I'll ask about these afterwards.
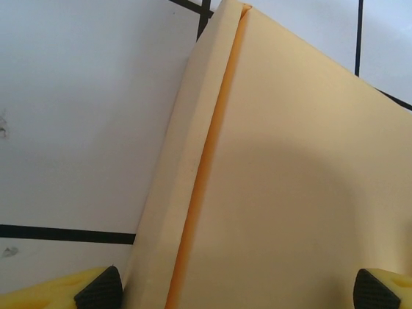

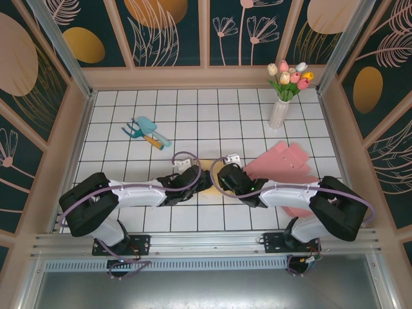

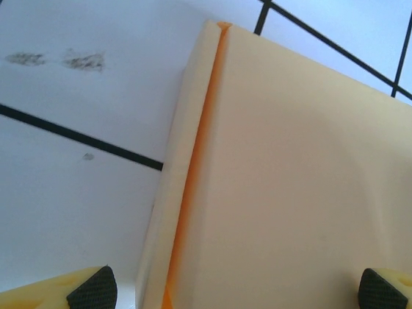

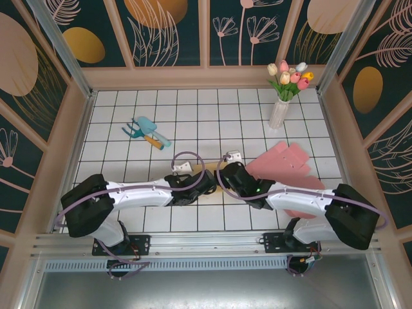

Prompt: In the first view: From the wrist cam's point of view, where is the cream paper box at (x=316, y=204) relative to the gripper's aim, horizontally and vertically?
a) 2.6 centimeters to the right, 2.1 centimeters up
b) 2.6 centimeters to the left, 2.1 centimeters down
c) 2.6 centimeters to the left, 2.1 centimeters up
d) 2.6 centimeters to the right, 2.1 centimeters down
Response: a) 2.6 centimeters to the right, 2.1 centimeters up

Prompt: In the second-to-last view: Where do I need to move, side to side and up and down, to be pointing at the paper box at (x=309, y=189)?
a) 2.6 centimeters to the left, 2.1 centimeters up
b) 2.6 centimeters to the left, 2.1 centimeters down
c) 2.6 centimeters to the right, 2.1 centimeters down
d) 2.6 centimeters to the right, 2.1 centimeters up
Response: d) 2.6 centimeters to the right, 2.1 centimeters up

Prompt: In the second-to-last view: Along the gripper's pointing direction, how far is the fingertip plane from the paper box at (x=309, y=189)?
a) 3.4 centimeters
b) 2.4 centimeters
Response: b) 2.4 centimeters

